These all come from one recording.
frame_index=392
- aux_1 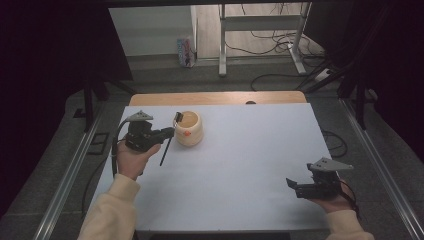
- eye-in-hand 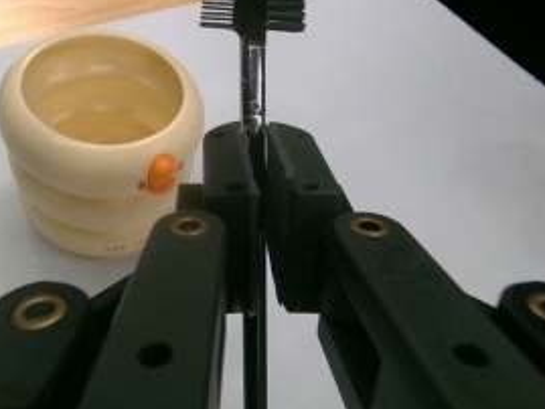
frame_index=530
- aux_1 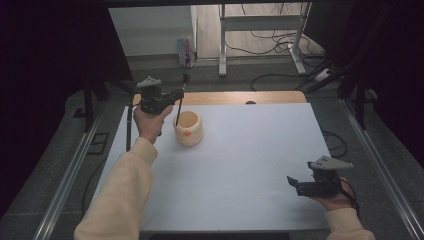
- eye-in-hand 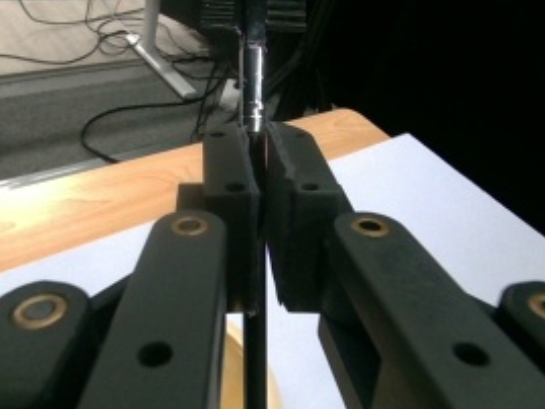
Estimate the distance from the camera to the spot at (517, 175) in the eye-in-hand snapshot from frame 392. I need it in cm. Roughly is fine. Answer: 44 centimetres.
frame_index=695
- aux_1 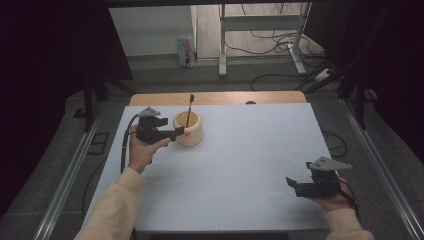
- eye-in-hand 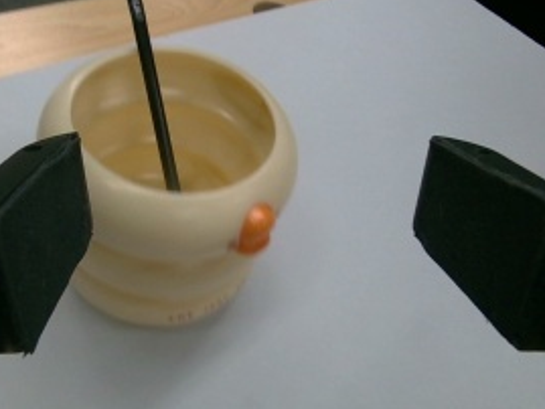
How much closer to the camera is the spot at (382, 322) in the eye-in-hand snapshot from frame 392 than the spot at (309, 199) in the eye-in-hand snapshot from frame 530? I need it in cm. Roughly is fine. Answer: 2 centimetres.
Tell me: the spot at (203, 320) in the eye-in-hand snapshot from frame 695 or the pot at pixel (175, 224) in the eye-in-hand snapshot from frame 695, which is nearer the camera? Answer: The pot at pixel (175, 224) in the eye-in-hand snapshot from frame 695.
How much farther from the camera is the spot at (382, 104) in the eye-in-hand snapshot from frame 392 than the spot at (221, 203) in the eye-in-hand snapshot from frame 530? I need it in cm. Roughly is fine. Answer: 34 centimetres.
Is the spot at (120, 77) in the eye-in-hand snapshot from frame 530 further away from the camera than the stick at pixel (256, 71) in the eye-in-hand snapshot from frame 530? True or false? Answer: True.
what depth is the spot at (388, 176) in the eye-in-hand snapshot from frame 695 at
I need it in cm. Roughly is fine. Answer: 32 centimetres.
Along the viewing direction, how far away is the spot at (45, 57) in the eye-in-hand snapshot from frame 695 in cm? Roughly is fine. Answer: 33 centimetres.
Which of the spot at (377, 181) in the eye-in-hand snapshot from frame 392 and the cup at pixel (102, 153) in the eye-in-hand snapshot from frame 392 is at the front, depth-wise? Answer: The cup at pixel (102, 153) in the eye-in-hand snapshot from frame 392.
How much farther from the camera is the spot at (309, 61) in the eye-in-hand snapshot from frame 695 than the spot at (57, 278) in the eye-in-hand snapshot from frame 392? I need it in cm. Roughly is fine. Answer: 14 centimetres.
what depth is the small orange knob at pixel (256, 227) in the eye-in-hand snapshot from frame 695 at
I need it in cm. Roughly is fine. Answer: 16 centimetres.
